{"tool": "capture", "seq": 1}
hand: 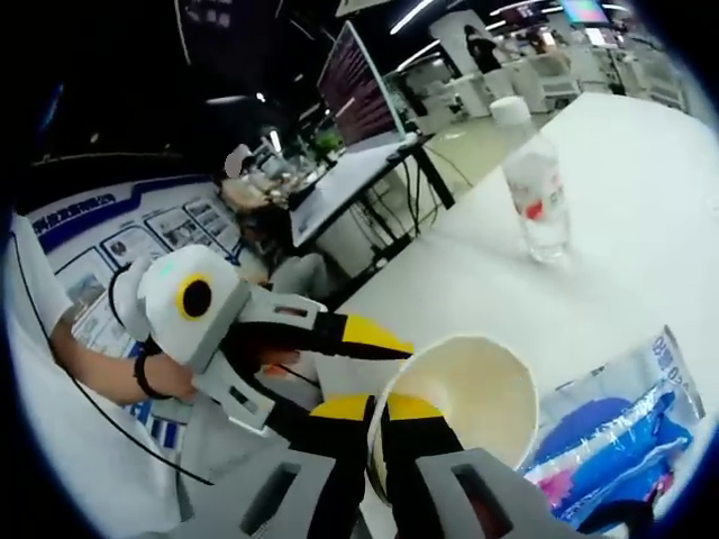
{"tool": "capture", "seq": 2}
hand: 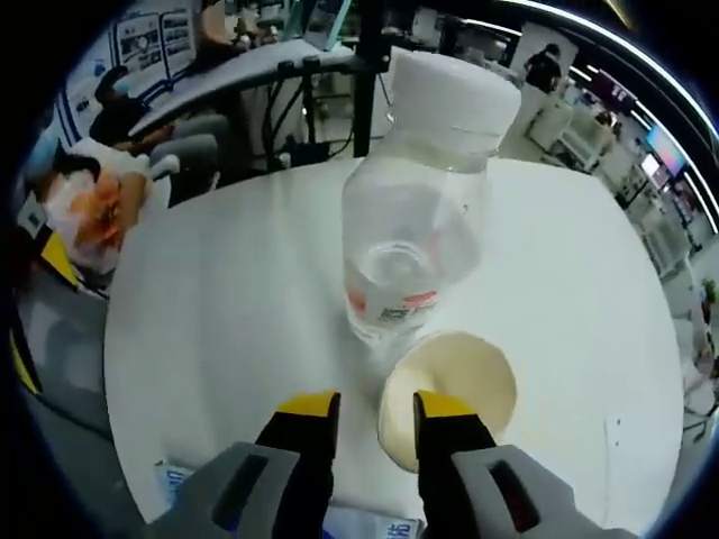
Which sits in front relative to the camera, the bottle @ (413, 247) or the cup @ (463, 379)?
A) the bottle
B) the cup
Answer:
A
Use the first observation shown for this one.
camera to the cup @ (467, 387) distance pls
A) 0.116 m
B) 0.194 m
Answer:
A
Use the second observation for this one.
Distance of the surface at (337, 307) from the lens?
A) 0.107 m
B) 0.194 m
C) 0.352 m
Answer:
B
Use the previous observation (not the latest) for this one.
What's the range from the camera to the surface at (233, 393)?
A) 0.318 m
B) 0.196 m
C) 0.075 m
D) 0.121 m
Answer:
D
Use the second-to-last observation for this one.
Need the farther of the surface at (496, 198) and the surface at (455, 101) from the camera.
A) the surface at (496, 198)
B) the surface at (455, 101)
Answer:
B
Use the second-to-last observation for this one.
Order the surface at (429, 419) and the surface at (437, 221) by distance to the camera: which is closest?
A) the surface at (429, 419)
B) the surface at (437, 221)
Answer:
A
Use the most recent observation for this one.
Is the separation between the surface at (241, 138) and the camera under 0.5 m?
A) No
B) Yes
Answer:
A
